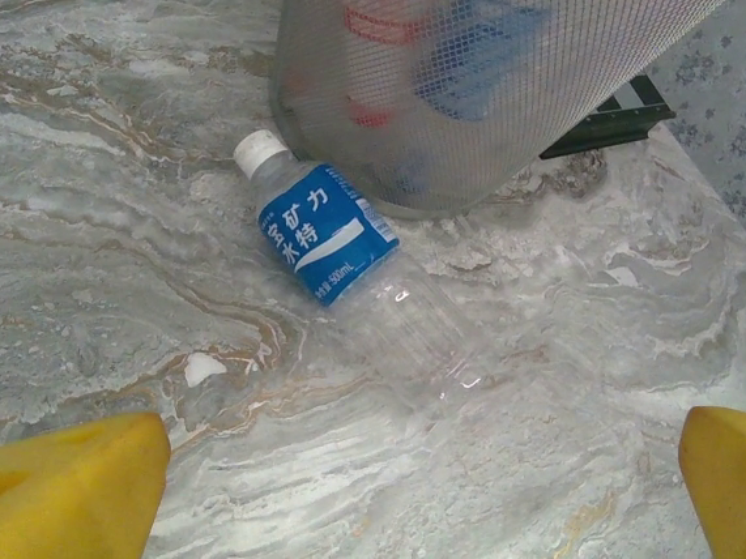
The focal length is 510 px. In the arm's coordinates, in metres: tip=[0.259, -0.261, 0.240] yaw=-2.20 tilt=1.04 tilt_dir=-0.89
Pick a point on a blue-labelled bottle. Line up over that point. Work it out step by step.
Blue-labelled bottle: pixel (324, 231)
Going straight down, the gripper lands at: (246, 510)
Offset right in the image ≈ 0.011 m
Offset up in the image ≈ 0.141 m
Image right, in the arm's axes = (cos(yaw), sin(yaw)) = (cos(-2.20), sin(-2.20)) = (-0.589, -0.808)
Image up, in the arm's axes = (-sin(yaw), cos(yaw)) = (0.808, -0.589)
Move = offset right × image right + offset up × image up = 0.011 × (-0.589, -0.808) + 0.141 × (0.808, -0.589) = (0.107, -0.092) m
Target = tip + move = (0.259, -0.261) + (0.107, -0.092) = (0.366, -0.353) m
Length of the move = √(0.107² + (-0.092)²) = 0.141 m
Lined up to begin with (within 0.02 m)? 0.141 ≥ 0.02, so no
